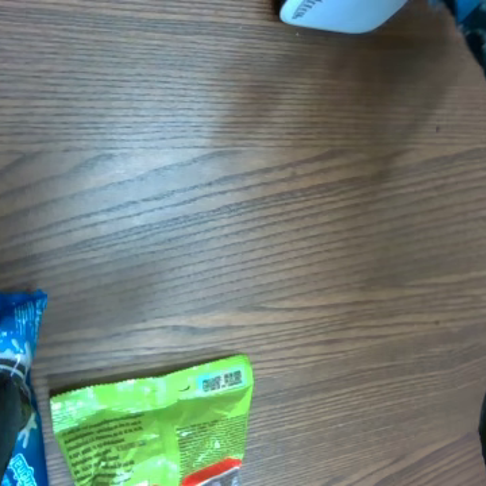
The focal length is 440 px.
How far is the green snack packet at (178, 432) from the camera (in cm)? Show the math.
True span: about 13.2 cm
Edge pixels: (66, 456), (248, 418)
Span in the image = sqrt((248 - 66)^2 + (456 - 418)^2) = 186 px
Distance from the camera = focal length * true span / span in the image = 440 * 13.2 / 186 = 31.2 cm
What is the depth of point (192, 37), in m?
0.31
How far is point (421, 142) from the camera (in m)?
0.39
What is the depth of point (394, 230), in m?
0.39
